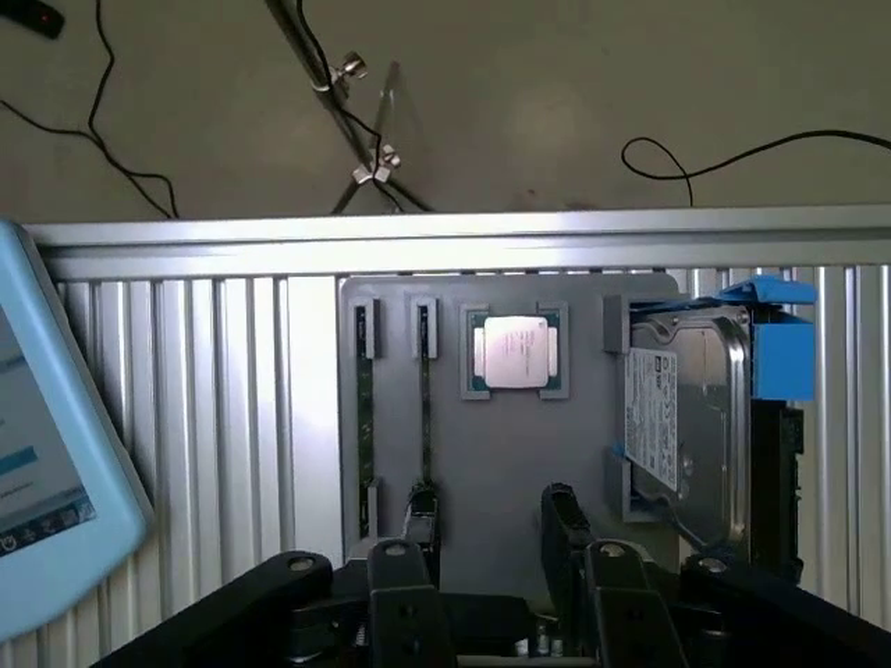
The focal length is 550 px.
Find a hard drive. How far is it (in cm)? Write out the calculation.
Position in the image: (691, 476)
Opposite edges: (687, 311), (687, 540)
Size in the image = 540 - 311 = 229 px
Actual size ≈ 9.7 cm
Distance from the camera = focal length × actual size / size in the image = 550 × 9.7 / 229 = 23.3 cm
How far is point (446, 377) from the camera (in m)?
0.33
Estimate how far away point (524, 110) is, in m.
1.17
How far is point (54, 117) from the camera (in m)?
1.19
